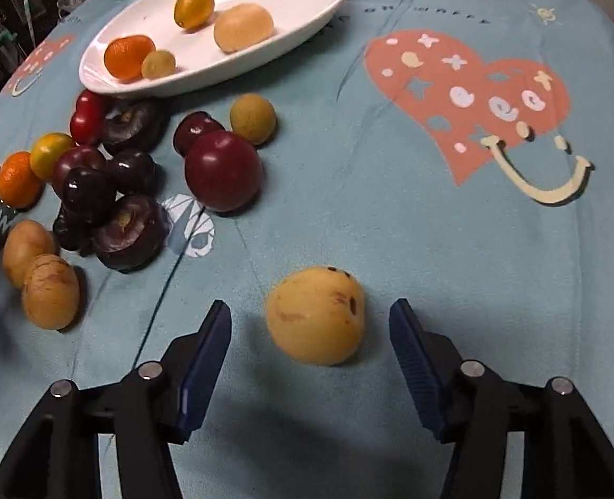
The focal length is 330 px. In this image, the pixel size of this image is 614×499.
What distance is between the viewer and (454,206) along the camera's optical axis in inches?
5.83

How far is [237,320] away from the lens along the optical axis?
141mm

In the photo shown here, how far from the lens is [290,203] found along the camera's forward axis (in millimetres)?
160

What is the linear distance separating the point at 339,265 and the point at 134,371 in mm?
97

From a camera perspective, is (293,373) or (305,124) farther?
(305,124)

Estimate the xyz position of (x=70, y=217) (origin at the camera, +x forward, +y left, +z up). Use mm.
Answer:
(144, 131, 15)

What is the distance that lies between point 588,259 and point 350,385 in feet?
0.454

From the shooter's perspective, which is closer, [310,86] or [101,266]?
[101,266]

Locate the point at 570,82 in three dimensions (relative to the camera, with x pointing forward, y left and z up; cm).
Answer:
(16.3, -20.5, 12.4)

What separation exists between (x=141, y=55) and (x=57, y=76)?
0.199 m

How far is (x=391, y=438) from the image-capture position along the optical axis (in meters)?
0.114

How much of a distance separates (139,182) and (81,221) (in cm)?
4.0

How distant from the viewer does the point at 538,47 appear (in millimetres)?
180

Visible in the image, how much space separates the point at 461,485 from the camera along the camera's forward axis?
0.043 metres

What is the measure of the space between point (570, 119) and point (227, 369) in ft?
0.847

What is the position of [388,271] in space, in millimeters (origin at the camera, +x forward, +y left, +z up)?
(141, -36, -10)

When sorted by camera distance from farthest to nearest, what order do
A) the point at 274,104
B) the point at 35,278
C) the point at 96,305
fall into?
the point at 274,104, the point at 96,305, the point at 35,278

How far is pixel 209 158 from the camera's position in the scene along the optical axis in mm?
138

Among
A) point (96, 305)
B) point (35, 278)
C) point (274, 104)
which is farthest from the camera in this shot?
point (274, 104)

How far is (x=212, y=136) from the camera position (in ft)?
0.467

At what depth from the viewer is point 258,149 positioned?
0.175m

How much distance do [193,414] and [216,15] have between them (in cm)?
32.1

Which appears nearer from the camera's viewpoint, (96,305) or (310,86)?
(96,305)
